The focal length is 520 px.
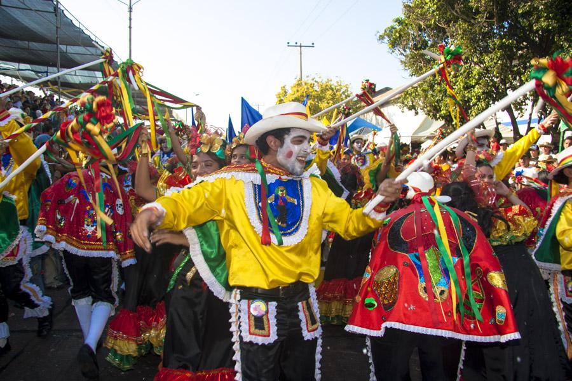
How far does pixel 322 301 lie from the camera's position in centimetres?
640

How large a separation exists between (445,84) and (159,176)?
3.42 metres

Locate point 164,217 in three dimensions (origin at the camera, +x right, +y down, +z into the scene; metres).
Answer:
(-0.66, 0.15, 2.80)

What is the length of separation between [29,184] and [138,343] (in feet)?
7.52

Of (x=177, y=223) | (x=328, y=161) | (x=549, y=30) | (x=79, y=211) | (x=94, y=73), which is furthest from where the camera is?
(x=94, y=73)

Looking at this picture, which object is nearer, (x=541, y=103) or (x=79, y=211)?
(x=541, y=103)

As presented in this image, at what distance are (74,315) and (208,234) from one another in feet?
13.1

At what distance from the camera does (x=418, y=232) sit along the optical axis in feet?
11.3

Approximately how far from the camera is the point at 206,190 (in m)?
3.18

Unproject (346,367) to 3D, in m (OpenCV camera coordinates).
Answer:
(0.58, 1.70, 4.97)

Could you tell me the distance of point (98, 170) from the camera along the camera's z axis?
326cm

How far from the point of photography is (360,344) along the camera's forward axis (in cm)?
562

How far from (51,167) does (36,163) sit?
2.58m

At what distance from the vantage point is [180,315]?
12.4ft

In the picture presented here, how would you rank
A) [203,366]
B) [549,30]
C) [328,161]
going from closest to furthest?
[203,366], [328,161], [549,30]

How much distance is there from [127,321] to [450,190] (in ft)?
10.6

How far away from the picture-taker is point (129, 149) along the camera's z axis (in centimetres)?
333

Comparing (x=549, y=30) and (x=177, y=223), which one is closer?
(x=177, y=223)

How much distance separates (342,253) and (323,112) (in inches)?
70.7

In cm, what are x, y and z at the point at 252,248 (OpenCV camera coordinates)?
(-20, 35, 311)

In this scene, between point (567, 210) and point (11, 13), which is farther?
point (11, 13)

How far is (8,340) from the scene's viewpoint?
5.36 meters

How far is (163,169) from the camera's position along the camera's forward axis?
19.1 ft
